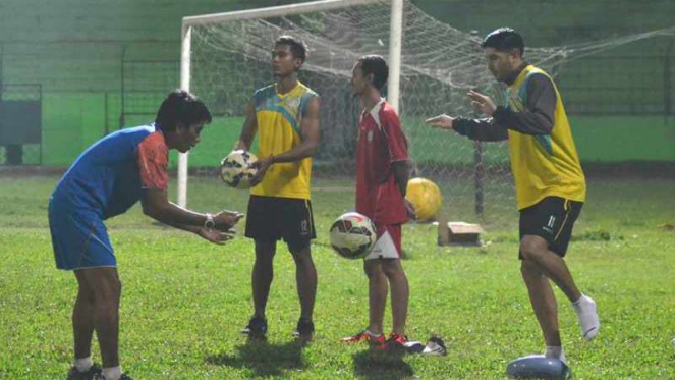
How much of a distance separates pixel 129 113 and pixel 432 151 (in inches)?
520

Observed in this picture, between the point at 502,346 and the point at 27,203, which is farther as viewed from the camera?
the point at 27,203

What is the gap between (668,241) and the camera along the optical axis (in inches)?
1244

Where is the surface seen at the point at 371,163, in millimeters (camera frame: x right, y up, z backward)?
(220, 174, -17063)

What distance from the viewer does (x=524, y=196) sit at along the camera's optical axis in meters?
15.0

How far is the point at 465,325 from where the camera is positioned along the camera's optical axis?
60.2ft

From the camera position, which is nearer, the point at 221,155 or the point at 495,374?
the point at 495,374

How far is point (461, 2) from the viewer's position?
65.8m

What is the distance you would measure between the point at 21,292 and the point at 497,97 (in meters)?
25.4

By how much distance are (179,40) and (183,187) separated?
32346 millimetres

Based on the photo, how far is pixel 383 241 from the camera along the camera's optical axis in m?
16.9

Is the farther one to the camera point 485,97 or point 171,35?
point 171,35

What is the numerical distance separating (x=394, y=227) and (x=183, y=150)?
122 inches

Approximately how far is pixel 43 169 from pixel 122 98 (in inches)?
146

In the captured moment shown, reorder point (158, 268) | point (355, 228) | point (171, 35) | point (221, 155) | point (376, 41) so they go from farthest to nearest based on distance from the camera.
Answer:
point (171, 35) → point (221, 155) → point (376, 41) → point (158, 268) → point (355, 228)

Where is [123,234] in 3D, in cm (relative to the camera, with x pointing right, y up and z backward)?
(-250, -52, -3047)

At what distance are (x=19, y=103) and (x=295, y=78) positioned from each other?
43429 millimetres

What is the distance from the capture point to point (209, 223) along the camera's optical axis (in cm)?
1399

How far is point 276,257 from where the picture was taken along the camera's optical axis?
1043 inches

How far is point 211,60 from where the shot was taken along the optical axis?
146 feet

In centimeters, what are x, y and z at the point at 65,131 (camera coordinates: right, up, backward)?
(-650, 139, -6222)

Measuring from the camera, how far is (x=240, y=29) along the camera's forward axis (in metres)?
37.2

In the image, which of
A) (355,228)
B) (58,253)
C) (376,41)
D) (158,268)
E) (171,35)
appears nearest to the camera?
(58,253)
